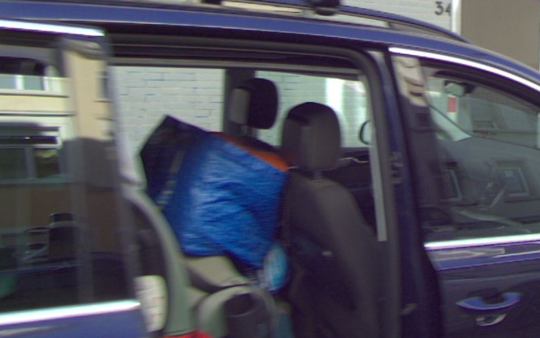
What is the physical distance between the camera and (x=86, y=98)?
1.46 meters

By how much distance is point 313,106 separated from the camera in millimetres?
2043

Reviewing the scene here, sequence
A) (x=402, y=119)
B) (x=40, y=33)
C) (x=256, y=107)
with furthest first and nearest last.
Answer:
(x=256, y=107) > (x=402, y=119) > (x=40, y=33)

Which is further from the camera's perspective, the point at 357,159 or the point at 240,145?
the point at 357,159

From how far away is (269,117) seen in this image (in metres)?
2.67

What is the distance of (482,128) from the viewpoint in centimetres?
362

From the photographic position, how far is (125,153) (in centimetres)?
235

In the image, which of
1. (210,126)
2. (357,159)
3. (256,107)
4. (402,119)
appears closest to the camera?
(402,119)

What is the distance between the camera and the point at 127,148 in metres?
2.40

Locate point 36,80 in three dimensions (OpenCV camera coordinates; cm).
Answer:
(-49, -19, 156)

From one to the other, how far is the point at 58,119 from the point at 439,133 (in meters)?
2.60

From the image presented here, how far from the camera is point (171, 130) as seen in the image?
8.05 ft

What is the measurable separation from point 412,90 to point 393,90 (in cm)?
7

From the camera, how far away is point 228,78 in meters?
1.82

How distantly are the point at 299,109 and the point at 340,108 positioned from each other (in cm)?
22

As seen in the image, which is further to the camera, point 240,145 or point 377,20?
point 240,145

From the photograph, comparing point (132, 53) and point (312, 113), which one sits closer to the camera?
point (132, 53)

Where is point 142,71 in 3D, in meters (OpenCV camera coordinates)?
(-0.29, -0.22, 1.63)

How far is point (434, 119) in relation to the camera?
11.8 ft

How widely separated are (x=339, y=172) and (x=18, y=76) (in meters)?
2.17

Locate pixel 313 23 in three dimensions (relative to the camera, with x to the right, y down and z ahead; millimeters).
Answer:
(123, -397, 1883)

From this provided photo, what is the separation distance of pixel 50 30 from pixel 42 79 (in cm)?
15

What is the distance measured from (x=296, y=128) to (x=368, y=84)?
361mm
